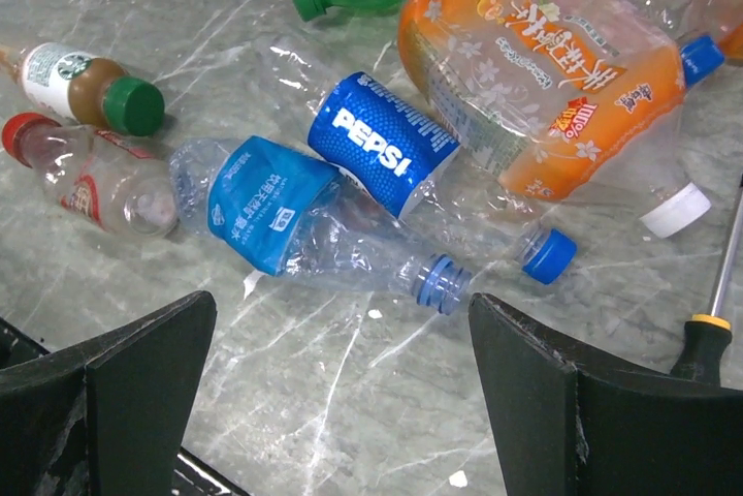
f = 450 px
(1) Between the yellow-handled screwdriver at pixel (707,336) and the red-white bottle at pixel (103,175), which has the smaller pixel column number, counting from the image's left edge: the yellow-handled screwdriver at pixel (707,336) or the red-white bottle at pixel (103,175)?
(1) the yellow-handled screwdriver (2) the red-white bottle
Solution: 2
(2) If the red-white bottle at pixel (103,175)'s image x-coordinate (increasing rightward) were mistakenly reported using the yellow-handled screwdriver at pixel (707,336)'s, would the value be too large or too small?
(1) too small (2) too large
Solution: 2
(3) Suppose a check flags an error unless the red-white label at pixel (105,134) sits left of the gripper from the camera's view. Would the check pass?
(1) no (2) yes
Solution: 2
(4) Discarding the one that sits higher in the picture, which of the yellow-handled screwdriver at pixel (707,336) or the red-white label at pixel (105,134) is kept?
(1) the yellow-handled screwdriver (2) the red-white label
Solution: 1
